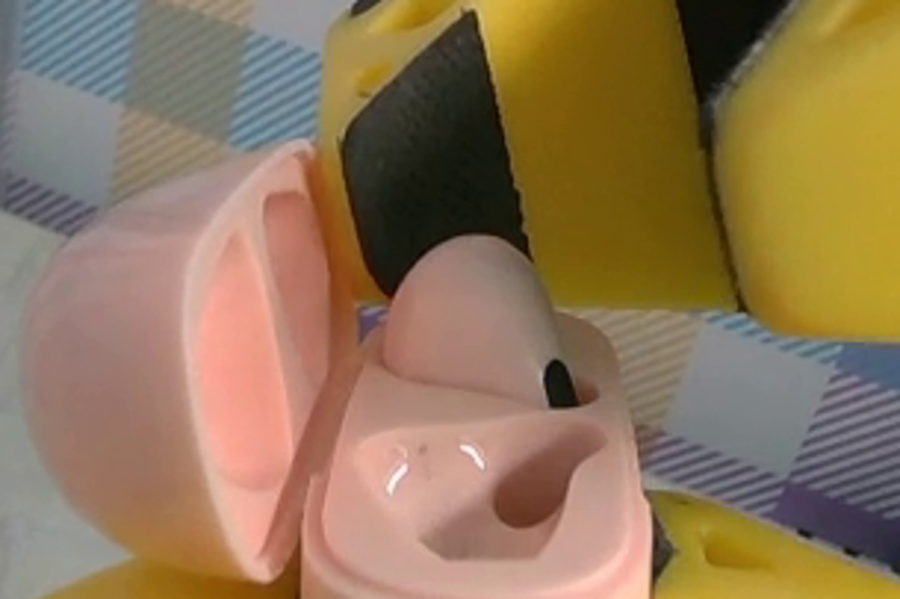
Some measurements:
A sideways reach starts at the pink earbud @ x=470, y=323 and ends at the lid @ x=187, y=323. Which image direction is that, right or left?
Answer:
left
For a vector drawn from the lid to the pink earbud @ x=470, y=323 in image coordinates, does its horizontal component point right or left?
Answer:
right
